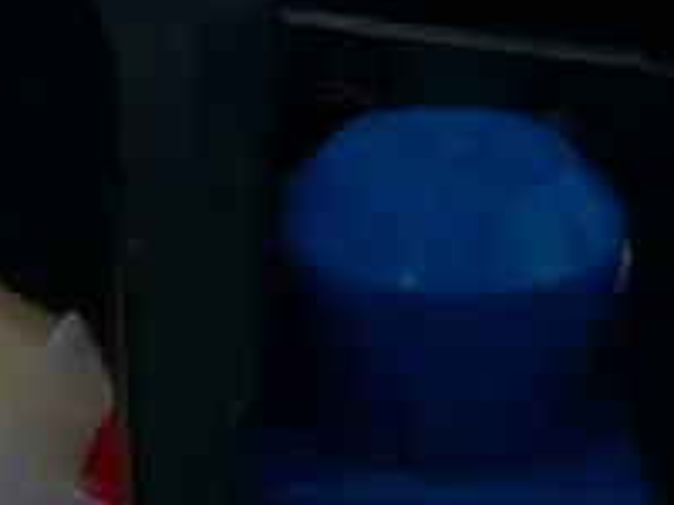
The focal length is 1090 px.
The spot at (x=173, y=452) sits 70 millimeters from the camera.
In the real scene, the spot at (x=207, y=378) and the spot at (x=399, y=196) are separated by 19 millimeters, point to point.
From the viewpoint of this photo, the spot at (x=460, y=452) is 78 millimeters away.
